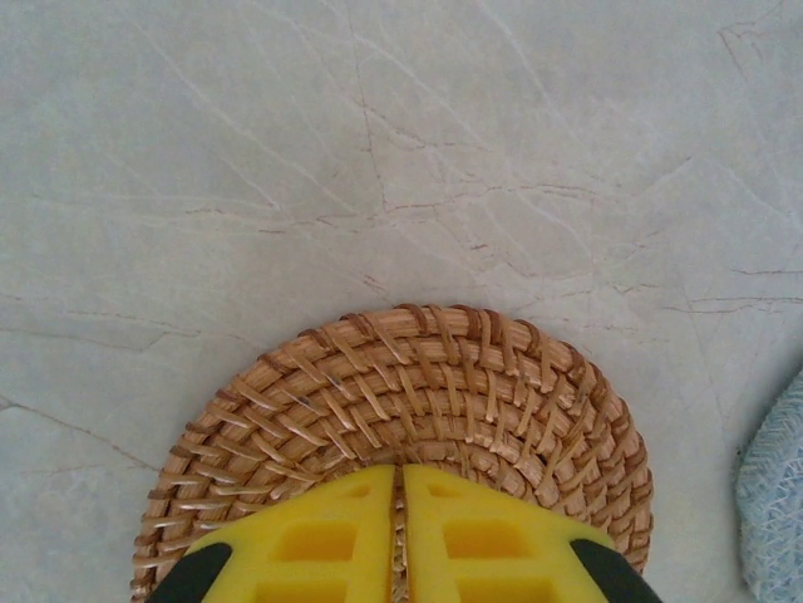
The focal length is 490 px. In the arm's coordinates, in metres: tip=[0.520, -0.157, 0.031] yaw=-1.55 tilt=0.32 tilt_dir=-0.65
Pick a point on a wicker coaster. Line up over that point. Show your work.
Wicker coaster: at (414, 390)
Spot straight below the gripper: (393, 476)
Error right in the image ~ 0.003 m
Error up in the image ~ 0.020 m
Image right, in the arm's axes = (cos(yaw), sin(yaw)) = (cos(-1.55), sin(-1.55)) = (0.021, -1.000)
Image up, in the arm's axes = (-sin(yaw), cos(yaw)) = (1.000, 0.021)
Move = error right * image right + error up * image up = 0.003 * (0.021, -1.000) + 0.020 * (1.000, 0.021) = (0.020, -0.003) m
Target = tip + move = (0.520, -0.157) + (0.020, -0.003) = (0.540, -0.160) m
Distance to move = sqrt(0.020**2 + (-0.003)**2) = 0.02022 m
Lined up already (within 0.02 m)? 0.02022 >= 0.02, so no
